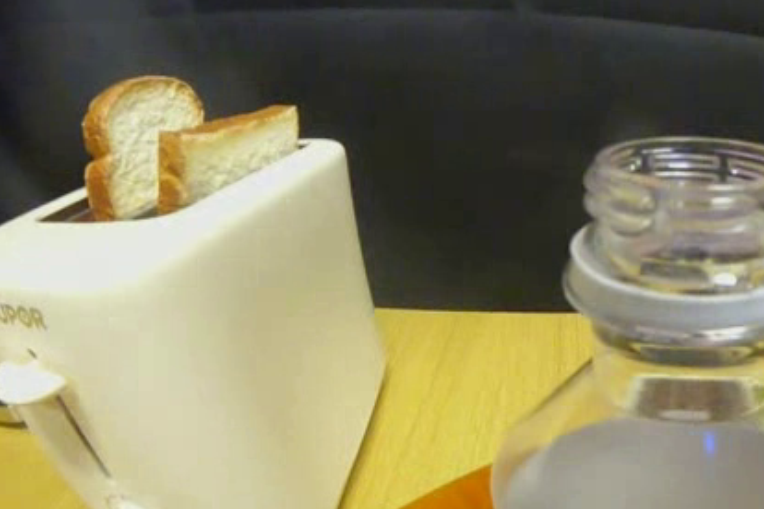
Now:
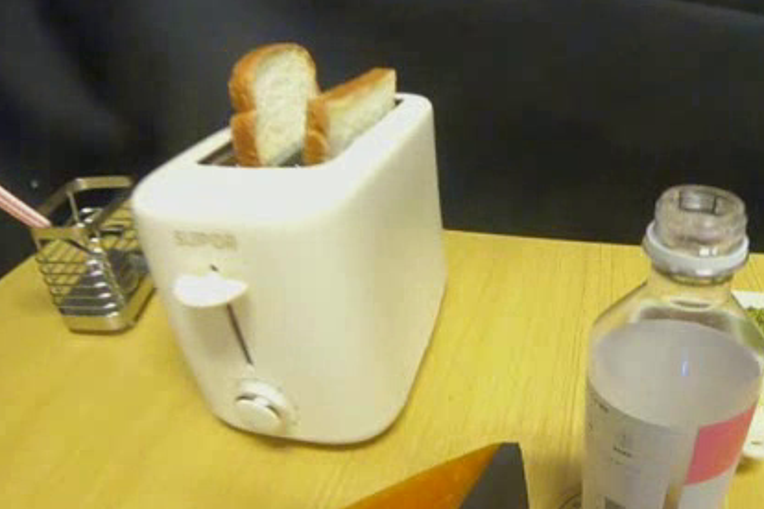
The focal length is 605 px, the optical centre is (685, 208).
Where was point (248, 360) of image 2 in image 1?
[105, 471]
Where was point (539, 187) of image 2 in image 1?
[501, 248]
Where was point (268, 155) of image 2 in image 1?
[125, 211]
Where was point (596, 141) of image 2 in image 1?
[562, 189]
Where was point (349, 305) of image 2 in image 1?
[215, 406]
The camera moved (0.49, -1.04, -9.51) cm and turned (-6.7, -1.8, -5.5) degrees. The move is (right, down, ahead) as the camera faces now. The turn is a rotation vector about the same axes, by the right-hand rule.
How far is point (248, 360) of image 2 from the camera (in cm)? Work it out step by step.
Same point in image 1: (105, 471)
Lens distortion: too large to triangulate
Depth by eye ~ 22.0 cm
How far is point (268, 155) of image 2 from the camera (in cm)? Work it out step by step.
Same point in image 1: (125, 211)
Lens distortion: too large to triangulate
Depth by eye ~ 28.2 cm
